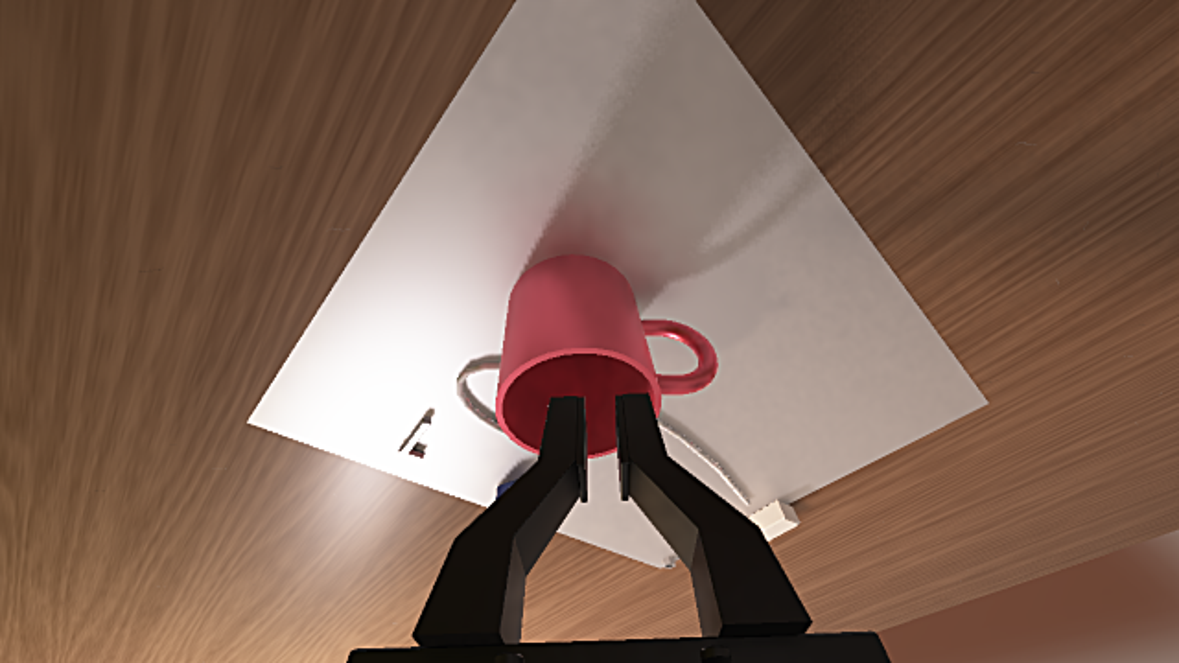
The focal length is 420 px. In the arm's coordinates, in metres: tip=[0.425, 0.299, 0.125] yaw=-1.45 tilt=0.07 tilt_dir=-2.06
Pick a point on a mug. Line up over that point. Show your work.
Mug: at (583, 321)
Where the gripper would land: (578, 237)
Offset right in the image ≈ -0.002 m
Offset up in the image ≈ -0.010 m
Image right, in the arm's axes = (cos(yaw), sin(yaw)) = (cos(-1.45), sin(-1.45)) = (0.121, -0.993)
Image up, in the arm's axes = (-sin(yaw), cos(yaw)) = (0.993, 0.121)
Move = offset right × image right + offset up × image up = -0.002 × (0.121, -0.993) + (-0.010) × (0.993, 0.121) = (-0.010, 0.001) m
Goal = tip + move = (0.425, 0.299) + (-0.010, 0.001) = (0.415, 0.300) m
Distance to move = √((-0.010)² + 0.001²) = 0.010 m
Lined up before the move (within 0.02 m)? 0.010 < 0.02, so yes
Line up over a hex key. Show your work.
Hex key: at (413, 439)
Where the gripper would land: (578, 237)
Offset right in the image ≈ -0.132 m
Offset up in the image ≈ -0.146 m
Image right, in the arm's axes = (cos(yaw), sin(yaw)) = (cos(-1.45), sin(-1.45)) = (0.121, -0.993)
Image up, in the arm's axes = (-sin(yaw), cos(yaw)) = (0.993, 0.121)
Move = offset right × image right + offset up × image up = -0.132 × (0.121, -0.993) + (-0.146) × (0.993, 0.121) = (-0.161, 0.113) m
Goal = tip + move = (0.425, 0.299) + (-0.161, 0.113) = (0.264, 0.412) m
Distance to move = √((-0.161)² + 0.113²) = 0.197 m
Lined up before the move (within 0.02 m)? 0.197 ≥ 0.02, so no
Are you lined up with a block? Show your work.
Block: at (774, 520)
Where the gripper would land: (578, 237)
Offset right in the image ≈ 0.168 m
Offset up in the image ≈ -0.304 m
Image right, in the arm's axes = (cos(yaw), sin(yaw)) = (cos(-1.45), sin(-1.45)) = (0.121, -0.993)
Image up, in the arm's axes = (-sin(yaw), cos(yaw)) = (0.993, 0.121)
Move = offset right × image right + offset up × image up = 0.168 × (0.121, -0.993) + (-0.304) × (0.993, 0.121) = (-0.282, -0.204) m
Goal = tip + move = (0.425, 0.299) + (-0.282, -0.204) = (0.143, 0.095) m
Distance to move = √((-0.282)² + (-0.204)²) = 0.348 m
Lined up (within 0.02 m)? 0.348 ≥ 0.02, so no
